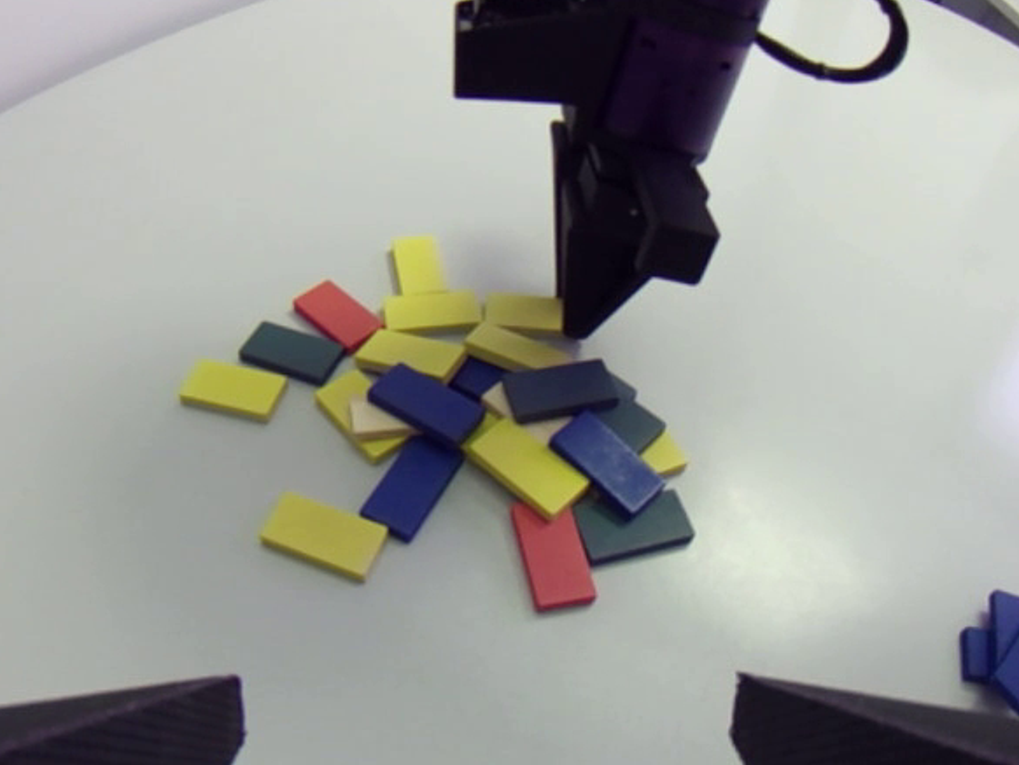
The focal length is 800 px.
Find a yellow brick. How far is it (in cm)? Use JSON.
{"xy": [317, 533], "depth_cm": 27.9}
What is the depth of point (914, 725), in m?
0.069
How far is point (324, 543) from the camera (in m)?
0.277
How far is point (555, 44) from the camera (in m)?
0.235
